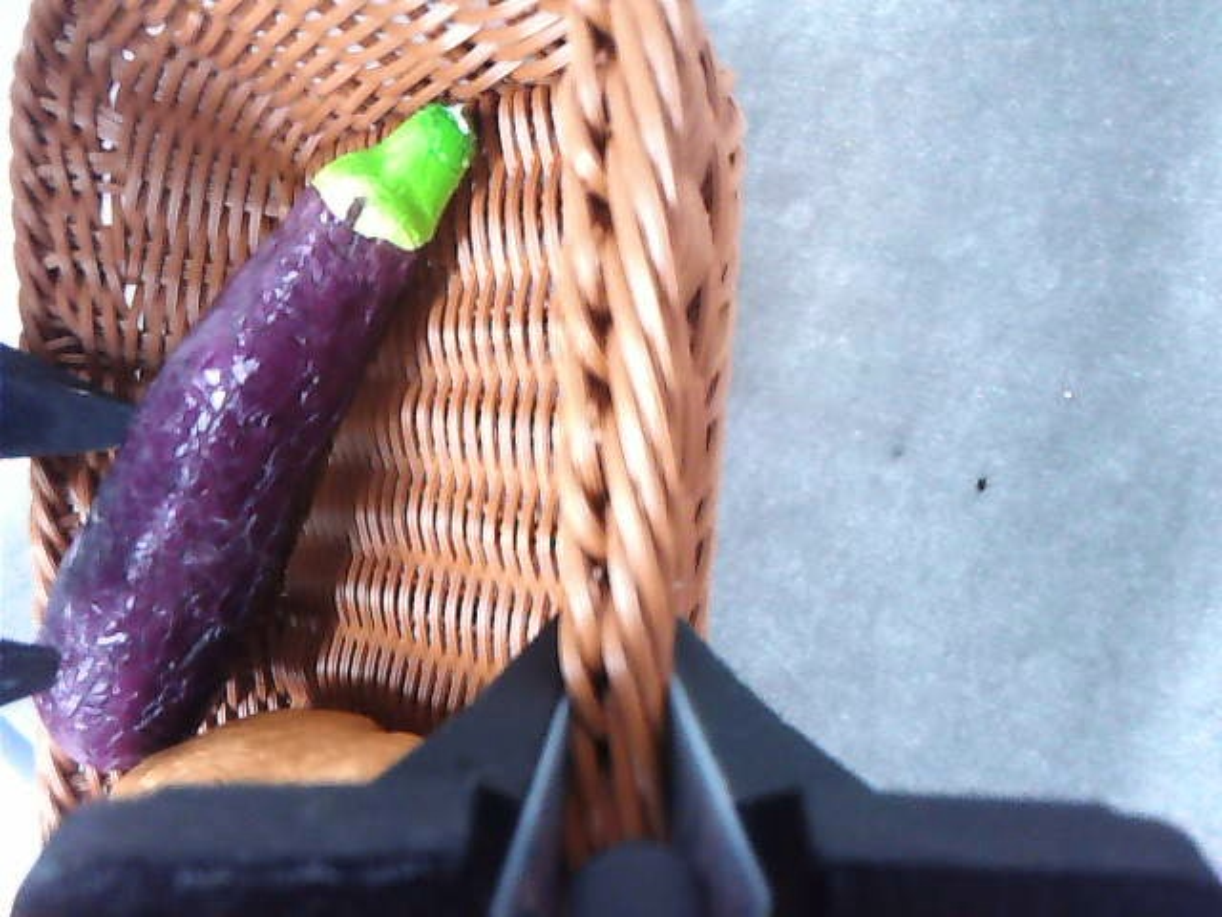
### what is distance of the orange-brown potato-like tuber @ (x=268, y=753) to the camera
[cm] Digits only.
17.3

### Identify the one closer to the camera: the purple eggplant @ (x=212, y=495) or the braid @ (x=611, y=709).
braid

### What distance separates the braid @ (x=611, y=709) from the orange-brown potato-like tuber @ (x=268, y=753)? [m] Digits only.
0.106

